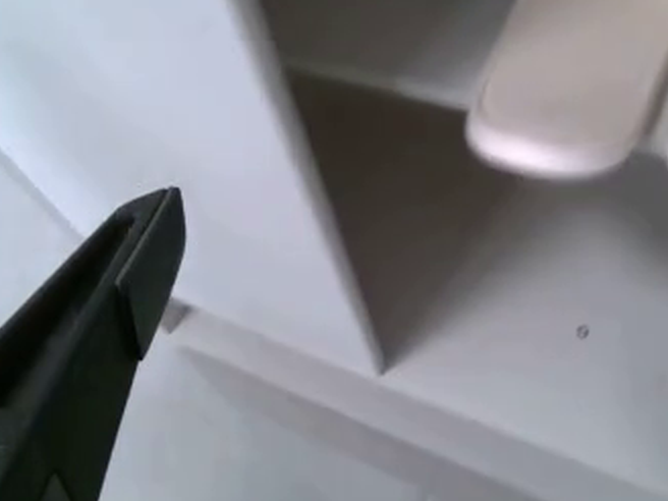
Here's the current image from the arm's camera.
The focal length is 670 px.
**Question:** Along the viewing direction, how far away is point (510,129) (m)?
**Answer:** 0.26 metres

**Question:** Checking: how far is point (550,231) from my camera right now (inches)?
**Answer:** 20 inches

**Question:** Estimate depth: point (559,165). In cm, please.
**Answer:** 25 centimetres

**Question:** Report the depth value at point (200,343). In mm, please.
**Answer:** 677 millimetres

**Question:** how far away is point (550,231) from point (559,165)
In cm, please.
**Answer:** 26 centimetres

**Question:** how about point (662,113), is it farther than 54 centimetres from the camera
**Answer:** nope

